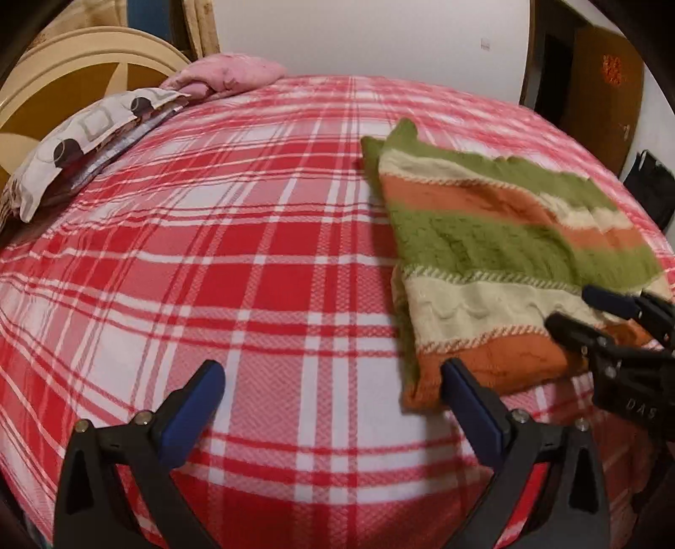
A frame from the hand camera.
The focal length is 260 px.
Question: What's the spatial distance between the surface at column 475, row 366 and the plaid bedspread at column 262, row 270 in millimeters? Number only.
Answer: 125

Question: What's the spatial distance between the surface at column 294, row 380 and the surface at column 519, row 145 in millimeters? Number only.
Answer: 548

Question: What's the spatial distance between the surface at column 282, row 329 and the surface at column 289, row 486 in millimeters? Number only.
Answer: 74

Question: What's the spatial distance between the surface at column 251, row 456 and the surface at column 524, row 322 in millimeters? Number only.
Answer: 146

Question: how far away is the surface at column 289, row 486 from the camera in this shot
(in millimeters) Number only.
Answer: 78

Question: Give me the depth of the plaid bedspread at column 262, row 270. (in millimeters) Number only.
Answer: 149

